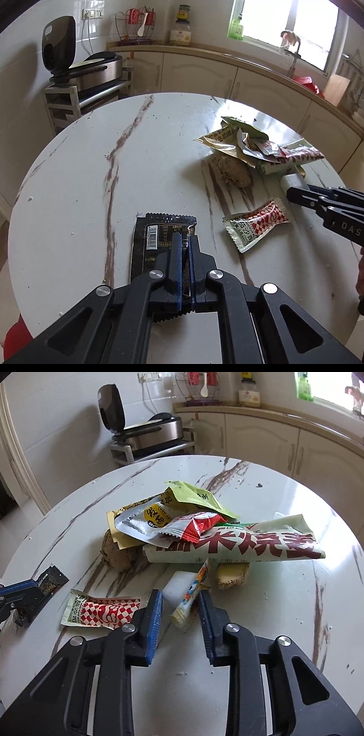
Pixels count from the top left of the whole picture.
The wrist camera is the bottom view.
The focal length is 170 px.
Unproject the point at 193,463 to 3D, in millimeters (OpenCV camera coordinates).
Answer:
(23, -171, 295)

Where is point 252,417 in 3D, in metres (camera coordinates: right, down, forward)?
(0.329, -0.629, 0.565)

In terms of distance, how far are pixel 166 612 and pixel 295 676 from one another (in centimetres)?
9.7

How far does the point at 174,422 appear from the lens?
666 mm

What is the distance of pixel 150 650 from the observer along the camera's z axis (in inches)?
2.68

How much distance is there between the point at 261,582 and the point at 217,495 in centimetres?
13.1

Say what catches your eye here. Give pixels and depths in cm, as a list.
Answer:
- slim orange-and-white sachet (190, 599): 10.7 cm

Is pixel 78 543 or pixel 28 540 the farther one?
pixel 28 540

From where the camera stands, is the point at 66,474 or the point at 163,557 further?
the point at 66,474

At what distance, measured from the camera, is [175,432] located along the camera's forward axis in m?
0.71

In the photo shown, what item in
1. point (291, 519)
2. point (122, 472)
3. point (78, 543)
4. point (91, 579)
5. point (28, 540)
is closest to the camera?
point (291, 519)

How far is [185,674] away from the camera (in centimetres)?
9.2

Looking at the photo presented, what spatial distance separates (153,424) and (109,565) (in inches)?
30.84

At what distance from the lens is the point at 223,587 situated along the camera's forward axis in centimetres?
11.3

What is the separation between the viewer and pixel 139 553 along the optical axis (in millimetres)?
164

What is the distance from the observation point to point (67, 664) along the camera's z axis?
0.05m

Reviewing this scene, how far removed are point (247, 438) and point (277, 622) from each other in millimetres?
867

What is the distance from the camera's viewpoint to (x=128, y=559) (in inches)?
5.87
